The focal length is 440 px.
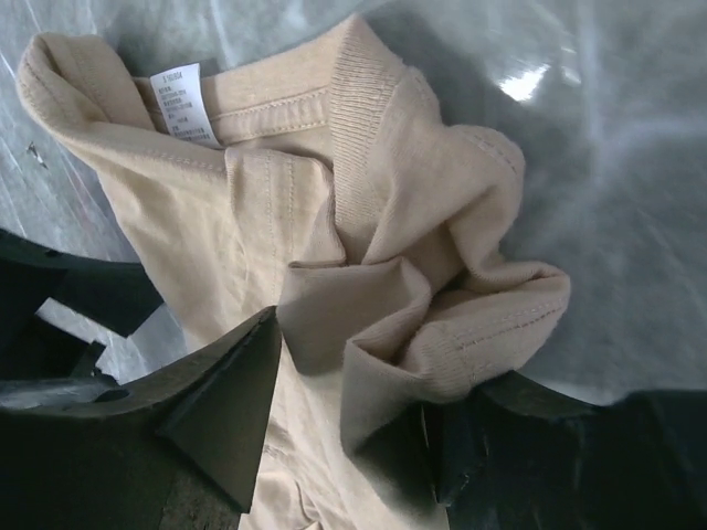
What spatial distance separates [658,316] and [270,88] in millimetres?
128

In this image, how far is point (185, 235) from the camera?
0.195 metres

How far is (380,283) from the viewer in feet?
0.379

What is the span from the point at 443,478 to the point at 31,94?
0.624ft

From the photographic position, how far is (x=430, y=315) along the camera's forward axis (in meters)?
0.106

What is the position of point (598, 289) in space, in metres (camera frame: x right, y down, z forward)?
(0.060, 0.007, 0.109)

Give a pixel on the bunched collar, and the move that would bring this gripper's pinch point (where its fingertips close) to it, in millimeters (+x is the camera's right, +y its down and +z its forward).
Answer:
(443, 287), offset (27, -12, -35)

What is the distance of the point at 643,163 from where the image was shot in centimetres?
9.2

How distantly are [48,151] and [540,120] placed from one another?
32.3 cm

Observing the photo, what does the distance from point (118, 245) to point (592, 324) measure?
0.933 ft

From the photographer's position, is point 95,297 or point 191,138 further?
point 95,297

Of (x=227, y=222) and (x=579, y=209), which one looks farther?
(x=227, y=222)

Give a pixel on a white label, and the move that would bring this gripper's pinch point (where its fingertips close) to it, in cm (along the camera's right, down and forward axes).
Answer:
(181, 104), offset (-6.4, -7.9, 1.6)

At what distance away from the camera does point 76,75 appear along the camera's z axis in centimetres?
16.5

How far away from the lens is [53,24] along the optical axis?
0.214m

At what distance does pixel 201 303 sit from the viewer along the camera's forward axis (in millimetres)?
212

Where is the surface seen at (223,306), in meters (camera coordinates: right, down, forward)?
(-0.066, 0.021, 0.206)

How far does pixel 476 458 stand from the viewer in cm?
6.8

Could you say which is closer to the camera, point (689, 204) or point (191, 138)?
point (689, 204)
